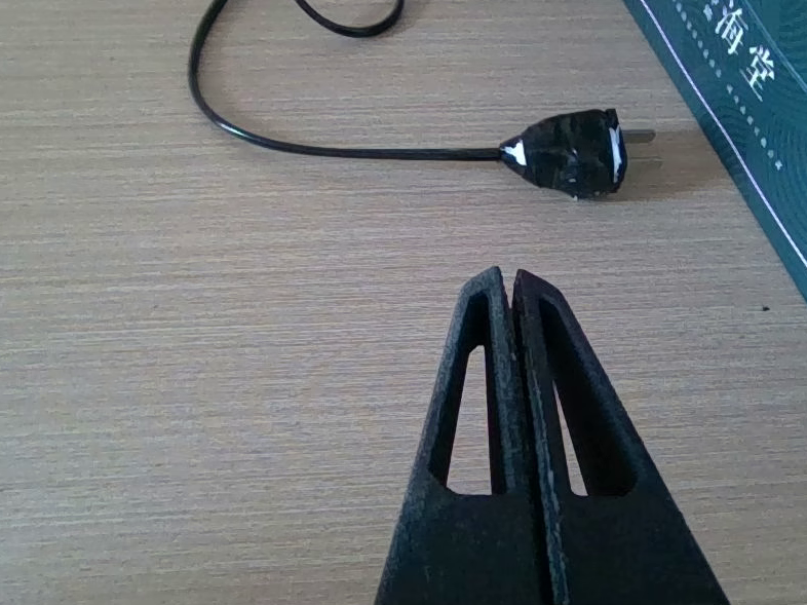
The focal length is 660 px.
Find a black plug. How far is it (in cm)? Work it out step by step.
Pixel: (567, 154)
Edges: (510, 167), (624, 148)
Apparent size = sqrt((624 - 510)**2 + (167 - 148)**2) = 116 px
Real size ~ 4.6 cm
Distance from the camera = focal length * real size / apparent size = 660 * 4.6 / 116 = 26.2 cm
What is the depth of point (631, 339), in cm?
24.7
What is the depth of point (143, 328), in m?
0.236
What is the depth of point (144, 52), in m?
0.288
